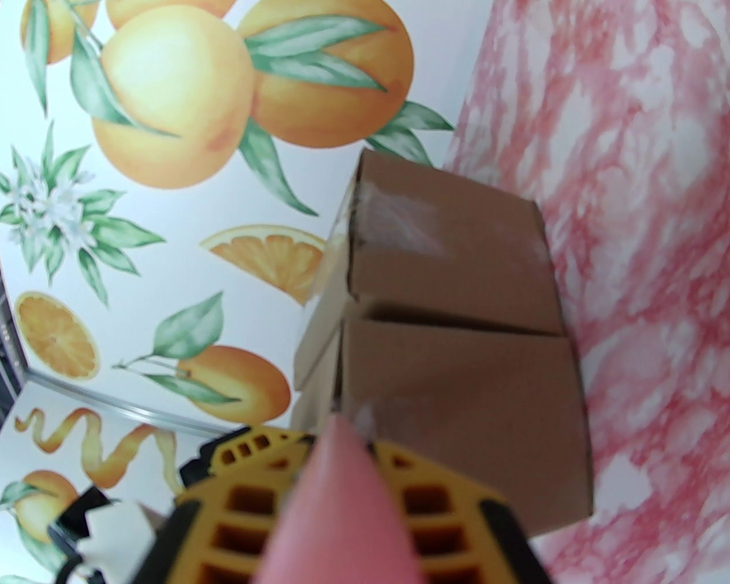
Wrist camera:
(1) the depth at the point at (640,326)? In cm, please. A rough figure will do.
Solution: Around 19 centimeters
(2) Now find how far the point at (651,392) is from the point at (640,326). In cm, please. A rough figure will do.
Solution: Around 4 centimeters
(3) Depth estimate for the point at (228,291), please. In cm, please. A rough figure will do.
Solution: Around 69 centimeters
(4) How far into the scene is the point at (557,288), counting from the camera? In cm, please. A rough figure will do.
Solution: Around 27 centimeters
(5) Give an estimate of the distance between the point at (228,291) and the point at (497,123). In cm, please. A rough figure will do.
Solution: Around 54 centimeters
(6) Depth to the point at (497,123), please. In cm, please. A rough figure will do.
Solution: Around 40 centimeters
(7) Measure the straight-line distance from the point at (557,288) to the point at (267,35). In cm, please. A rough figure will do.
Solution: Around 50 centimeters
